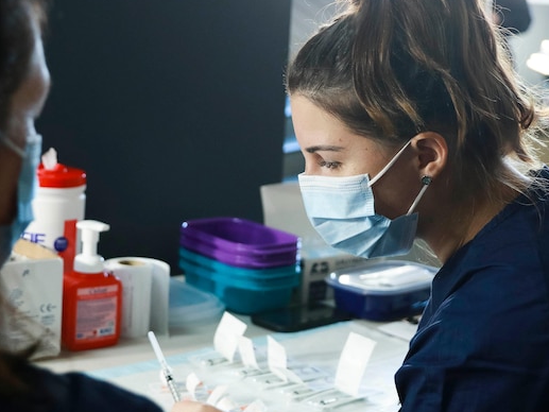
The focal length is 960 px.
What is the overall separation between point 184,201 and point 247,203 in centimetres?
17

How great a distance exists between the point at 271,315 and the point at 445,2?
70 cm

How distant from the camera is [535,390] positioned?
0.99 meters

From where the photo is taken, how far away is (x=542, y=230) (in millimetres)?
1095

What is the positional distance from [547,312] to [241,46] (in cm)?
117

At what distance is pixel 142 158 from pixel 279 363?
67cm

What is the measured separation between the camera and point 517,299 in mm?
1026

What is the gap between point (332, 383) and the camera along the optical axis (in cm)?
140

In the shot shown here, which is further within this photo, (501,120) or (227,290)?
(227,290)

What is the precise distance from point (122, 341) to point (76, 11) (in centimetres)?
64

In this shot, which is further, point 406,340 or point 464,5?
point 406,340

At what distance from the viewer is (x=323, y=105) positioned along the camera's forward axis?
127 centimetres

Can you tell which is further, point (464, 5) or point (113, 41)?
point (113, 41)

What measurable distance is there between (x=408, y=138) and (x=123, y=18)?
825mm

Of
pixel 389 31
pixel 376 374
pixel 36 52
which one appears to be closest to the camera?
pixel 36 52

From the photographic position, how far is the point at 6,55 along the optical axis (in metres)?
0.73

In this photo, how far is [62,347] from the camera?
1.52 meters

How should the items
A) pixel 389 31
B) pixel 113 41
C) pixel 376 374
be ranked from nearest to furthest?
pixel 389 31 < pixel 376 374 < pixel 113 41

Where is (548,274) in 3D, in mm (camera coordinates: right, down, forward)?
(302, 76, 1042)

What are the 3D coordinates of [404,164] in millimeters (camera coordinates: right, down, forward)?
(171, -55, 1260)

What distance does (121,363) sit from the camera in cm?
147

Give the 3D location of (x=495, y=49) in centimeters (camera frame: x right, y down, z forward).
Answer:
(29, -21, 126)

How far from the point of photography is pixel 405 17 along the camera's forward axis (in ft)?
3.96
